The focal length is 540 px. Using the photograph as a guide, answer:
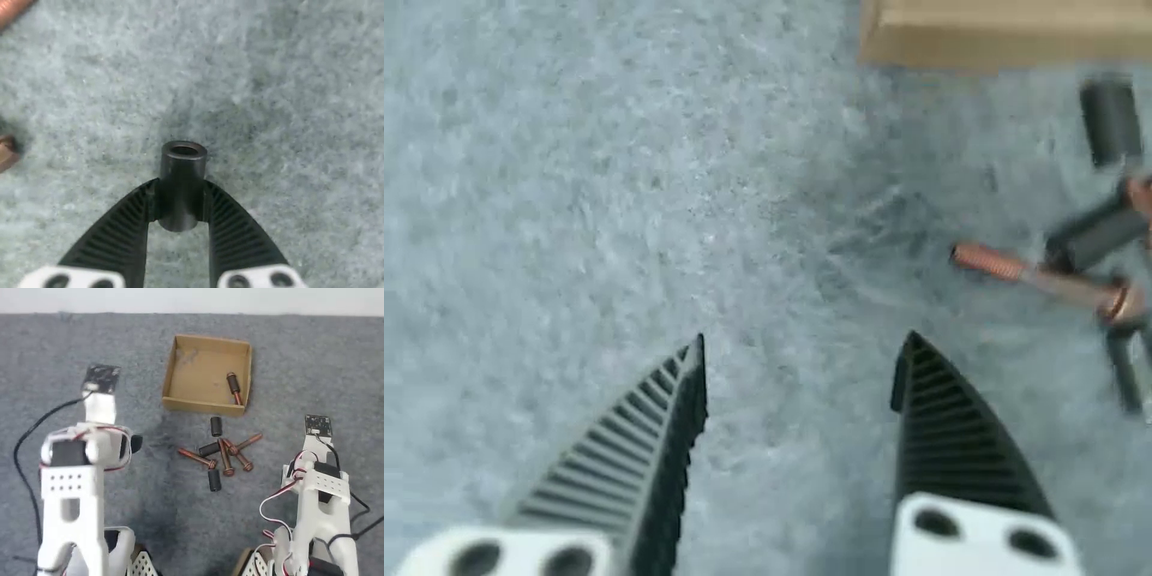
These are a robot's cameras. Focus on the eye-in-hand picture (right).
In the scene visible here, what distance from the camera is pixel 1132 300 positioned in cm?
21.4

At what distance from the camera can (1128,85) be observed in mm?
213

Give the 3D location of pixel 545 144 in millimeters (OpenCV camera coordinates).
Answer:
(-98, -65, 239)

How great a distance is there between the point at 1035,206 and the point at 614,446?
193 millimetres

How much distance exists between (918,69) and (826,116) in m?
0.046

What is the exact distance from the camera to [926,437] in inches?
4.05

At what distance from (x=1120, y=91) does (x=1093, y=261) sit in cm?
6.7

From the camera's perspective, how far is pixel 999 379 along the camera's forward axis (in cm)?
22.1

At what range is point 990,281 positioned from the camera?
0.221 meters

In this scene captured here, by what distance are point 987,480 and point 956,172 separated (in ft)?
0.523

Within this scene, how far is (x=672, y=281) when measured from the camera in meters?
0.235

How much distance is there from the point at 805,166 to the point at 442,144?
16.3cm

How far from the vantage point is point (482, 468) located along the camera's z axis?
0.793 ft

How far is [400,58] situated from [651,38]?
0.117 metres

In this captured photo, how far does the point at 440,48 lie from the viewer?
24.4cm

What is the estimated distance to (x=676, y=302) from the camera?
0.234 metres

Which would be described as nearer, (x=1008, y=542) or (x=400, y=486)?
(x=1008, y=542)

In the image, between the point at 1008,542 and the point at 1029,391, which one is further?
the point at 1029,391

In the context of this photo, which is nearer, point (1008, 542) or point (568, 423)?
point (1008, 542)

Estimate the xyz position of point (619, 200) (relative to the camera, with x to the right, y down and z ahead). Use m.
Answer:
(-0.064, -0.040, 0.236)

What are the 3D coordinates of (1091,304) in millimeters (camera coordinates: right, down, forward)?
(129, 5, 217)
